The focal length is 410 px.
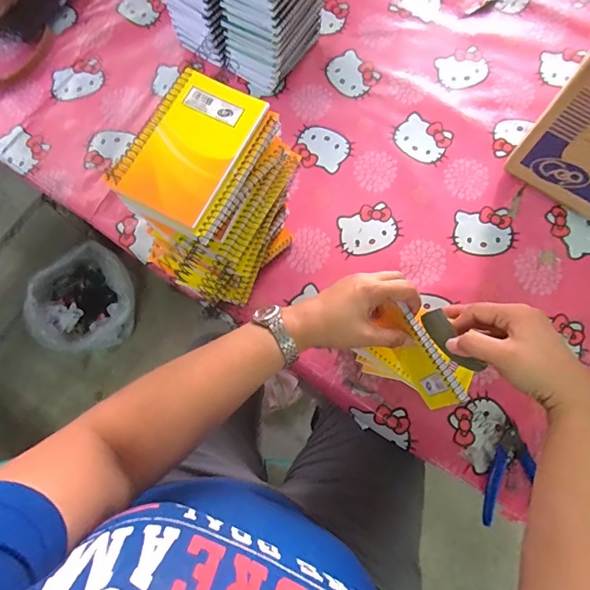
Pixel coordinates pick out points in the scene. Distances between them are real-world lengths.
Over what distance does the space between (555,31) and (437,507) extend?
1.12 m

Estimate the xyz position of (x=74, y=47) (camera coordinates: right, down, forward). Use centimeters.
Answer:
(-35.5, -39.6, 67.0)

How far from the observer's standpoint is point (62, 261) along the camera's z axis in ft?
3.60

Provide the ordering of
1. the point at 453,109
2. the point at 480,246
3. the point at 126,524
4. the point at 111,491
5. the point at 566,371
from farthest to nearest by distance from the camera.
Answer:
the point at 453,109 > the point at 480,246 > the point at 566,371 > the point at 111,491 > the point at 126,524

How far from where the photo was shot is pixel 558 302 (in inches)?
21.70

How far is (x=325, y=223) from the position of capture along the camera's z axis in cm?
58.8

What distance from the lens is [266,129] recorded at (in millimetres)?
365

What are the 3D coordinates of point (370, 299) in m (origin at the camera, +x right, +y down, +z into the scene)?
(0.073, 0.005, 0.407)

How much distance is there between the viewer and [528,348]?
359 millimetres

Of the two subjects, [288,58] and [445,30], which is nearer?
[288,58]

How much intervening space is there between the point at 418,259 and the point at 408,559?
37.1 cm

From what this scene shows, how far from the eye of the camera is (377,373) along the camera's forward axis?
1.716 feet

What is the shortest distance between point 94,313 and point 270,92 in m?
0.82

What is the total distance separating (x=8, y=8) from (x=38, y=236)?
0.55m

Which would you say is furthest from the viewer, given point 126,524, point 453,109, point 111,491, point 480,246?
point 453,109

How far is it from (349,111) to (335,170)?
0.338 ft

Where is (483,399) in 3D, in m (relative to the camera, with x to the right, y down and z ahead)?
(0.235, 0.130, 0.518)

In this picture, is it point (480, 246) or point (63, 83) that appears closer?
point (480, 246)

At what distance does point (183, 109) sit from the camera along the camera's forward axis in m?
0.36

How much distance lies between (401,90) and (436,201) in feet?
0.63

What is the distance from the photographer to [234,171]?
1.154ft

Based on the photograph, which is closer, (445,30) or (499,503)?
(499,503)

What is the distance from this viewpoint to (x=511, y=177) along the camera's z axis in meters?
0.61
